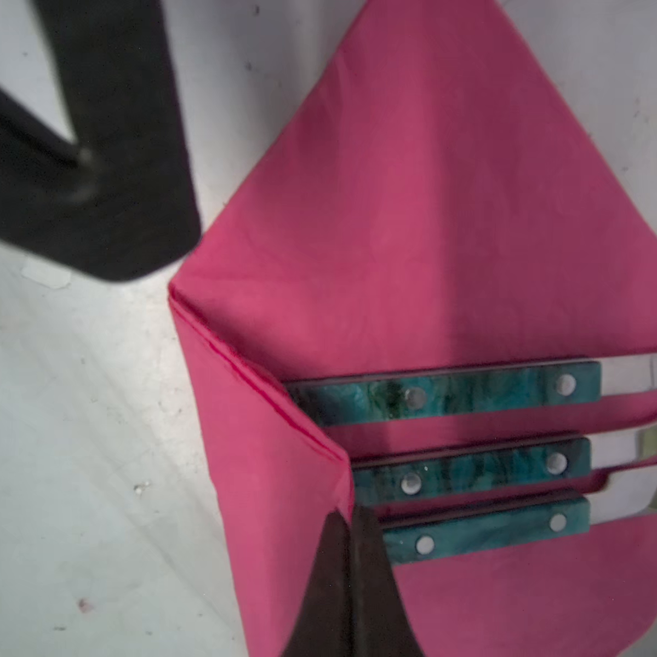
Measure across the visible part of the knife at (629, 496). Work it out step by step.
Physical span: about 1.7 cm
Edges: (624, 470), (633, 517)
Apparent span = sqrt((633 - 624)^2 + (517 - 470)^2) = 48 px
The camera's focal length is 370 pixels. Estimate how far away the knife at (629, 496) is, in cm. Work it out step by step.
Depth = focal length * physical span / apparent span = 370 * 1.7 / 48 = 13.1 cm
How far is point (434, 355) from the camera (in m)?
0.117
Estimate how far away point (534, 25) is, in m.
0.107
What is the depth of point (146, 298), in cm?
10.9
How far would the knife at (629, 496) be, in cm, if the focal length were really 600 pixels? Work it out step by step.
Depth = focal length * physical span / apparent span = 600 * 1.7 / 48 = 21.2 cm
